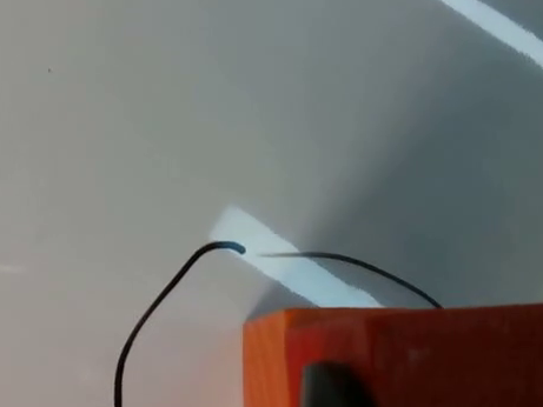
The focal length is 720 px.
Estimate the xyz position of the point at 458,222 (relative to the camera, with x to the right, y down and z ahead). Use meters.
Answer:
(0.059, 0.006, 0.231)

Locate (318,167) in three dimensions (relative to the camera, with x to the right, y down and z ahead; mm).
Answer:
(15, -11, 224)

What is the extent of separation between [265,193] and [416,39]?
7.5 centimetres

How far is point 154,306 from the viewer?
20.3 centimetres

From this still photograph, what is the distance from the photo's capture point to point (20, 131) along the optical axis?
20.5cm

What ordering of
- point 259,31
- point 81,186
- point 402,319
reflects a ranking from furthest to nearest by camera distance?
point 259,31 → point 81,186 → point 402,319

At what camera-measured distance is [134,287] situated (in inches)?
7.99

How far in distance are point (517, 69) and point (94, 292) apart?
0.157 metres

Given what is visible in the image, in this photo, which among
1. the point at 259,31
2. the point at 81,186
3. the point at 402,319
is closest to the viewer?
the point at 402,319

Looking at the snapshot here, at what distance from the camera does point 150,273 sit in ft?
0.672

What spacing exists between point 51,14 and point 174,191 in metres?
0.065

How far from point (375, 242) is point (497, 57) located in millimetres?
80

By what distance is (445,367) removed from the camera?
11.3cm

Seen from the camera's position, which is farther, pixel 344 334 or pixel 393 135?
pixel 393 135

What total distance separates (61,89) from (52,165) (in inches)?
0.91

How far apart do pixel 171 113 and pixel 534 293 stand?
0.126 meters

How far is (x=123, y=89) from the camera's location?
0.705ft

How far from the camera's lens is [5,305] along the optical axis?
0.194 metres

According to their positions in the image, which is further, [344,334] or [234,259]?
[234,259]

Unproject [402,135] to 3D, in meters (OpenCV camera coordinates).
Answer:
(0.042, -0.022, 0.233)

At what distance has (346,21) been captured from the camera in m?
0.237

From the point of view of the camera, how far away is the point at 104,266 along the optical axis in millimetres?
202

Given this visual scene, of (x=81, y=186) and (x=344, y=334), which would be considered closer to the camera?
(x=344, y=334)
